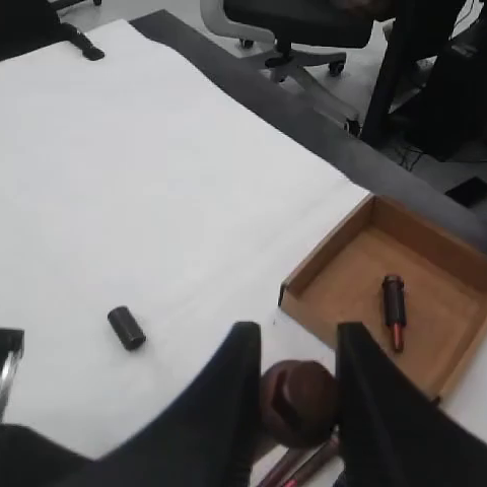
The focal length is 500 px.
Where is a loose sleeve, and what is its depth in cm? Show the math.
Location: (128, 327)
Edge pixels: (114, 307), (138, 348)
Apparent size = √((138 - 114)² + (348 - 307)²) = 48 px
Physical size ≈ 3.8 cm
Depth = focal length · physical size / apparent size = 500 · 3.8 / 48 = 39.6 cm
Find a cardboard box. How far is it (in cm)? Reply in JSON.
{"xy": [329, 275], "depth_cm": 47.6}
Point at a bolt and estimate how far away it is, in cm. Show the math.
Location: (296, 401)
Edge pixels: (259, 403), (337, 406)
Apparent size = √((337 - 259)² + (406 - 403)²) = 78 px
Physical size ≈ 1.7 cm
Depth = focal length · physical size / apparent size = 500 · 1.7 / 78 = 10.9 cm
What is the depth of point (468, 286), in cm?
49.2
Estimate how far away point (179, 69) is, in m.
0.65
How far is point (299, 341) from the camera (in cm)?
42.9
